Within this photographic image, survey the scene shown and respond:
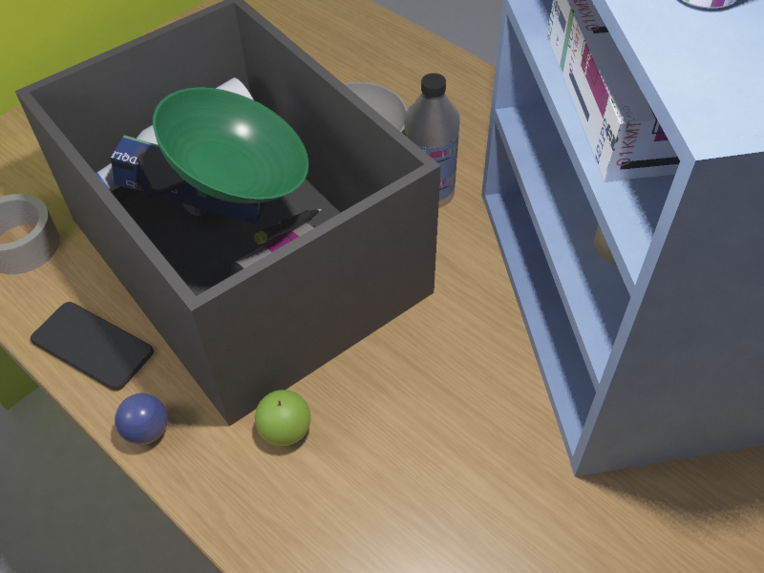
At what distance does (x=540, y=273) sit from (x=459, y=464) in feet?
0.904

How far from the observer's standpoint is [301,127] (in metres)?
1.093

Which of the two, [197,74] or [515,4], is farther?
[197,74]

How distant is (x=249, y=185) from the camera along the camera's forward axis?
3.100ft

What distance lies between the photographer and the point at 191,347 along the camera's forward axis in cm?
87.5

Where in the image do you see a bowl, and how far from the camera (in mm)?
(229, 145), 974 mm

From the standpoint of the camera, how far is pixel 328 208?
113.9cm

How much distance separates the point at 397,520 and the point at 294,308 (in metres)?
0.245

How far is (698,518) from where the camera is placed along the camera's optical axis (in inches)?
34.19

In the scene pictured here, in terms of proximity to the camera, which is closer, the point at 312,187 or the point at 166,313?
the point at 166,313

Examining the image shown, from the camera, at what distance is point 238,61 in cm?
112.9

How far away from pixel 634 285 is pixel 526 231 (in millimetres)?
437

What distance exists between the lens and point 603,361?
2.602 feet

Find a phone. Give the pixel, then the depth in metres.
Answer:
[92,346], 1.002 metres

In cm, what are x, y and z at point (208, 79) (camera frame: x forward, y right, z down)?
(111.6, -23.0, -27.5)

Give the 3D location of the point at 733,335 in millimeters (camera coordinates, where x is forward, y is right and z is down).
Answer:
(716, 300, 42)

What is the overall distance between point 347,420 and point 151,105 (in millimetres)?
483

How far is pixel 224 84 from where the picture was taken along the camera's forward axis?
3.574 ft

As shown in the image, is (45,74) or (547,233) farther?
(45,74)
